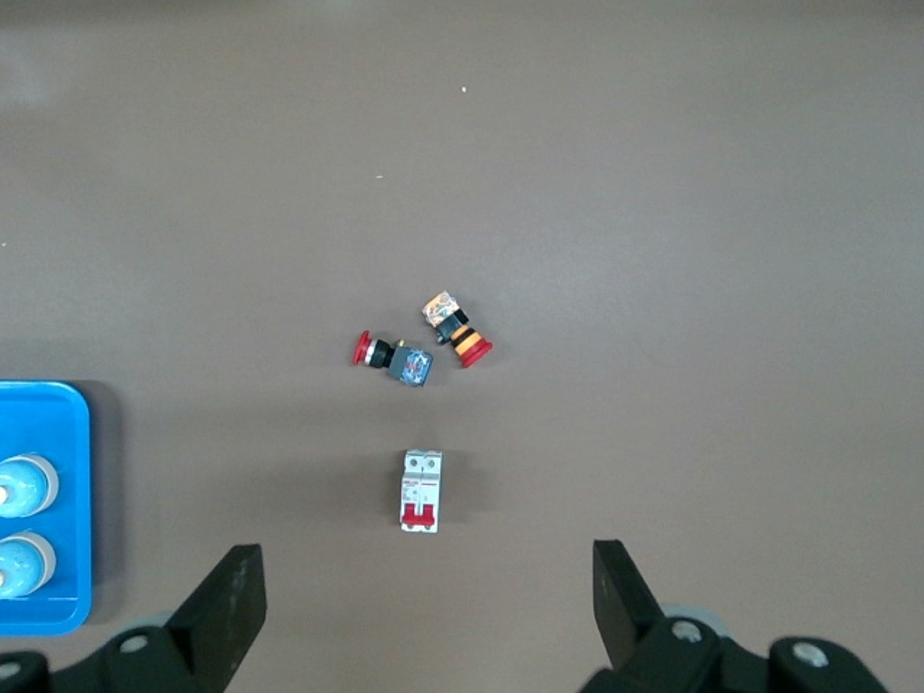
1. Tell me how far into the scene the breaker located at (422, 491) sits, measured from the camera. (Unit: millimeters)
That's 535 millimeters.
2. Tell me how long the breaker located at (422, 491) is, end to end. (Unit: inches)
3.0 inches, roughly.
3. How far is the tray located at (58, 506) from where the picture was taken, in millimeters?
Its depth is about 592 millimeters.
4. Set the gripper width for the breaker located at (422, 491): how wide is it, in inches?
Approximately 1.4 inches.
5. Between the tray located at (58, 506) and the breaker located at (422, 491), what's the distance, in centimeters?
My estimate is 39.9 centimeters.
